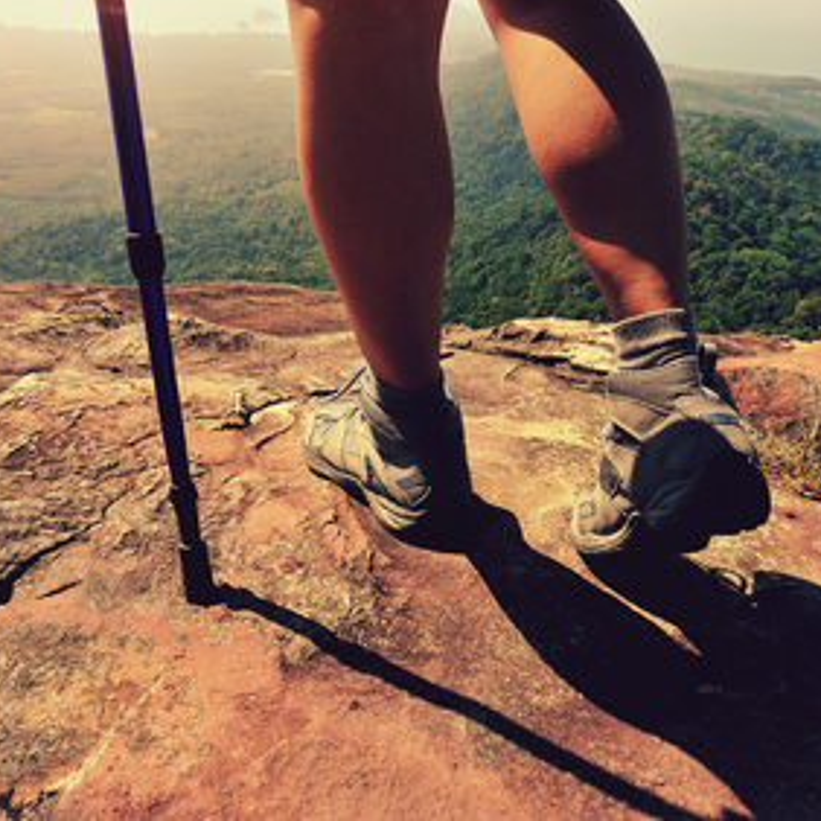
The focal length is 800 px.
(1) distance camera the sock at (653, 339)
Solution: Around 58.2cm.
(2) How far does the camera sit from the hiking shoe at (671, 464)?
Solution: Somewhere near 55.2cm.
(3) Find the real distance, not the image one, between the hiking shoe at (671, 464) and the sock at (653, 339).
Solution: Around 9.3cm.
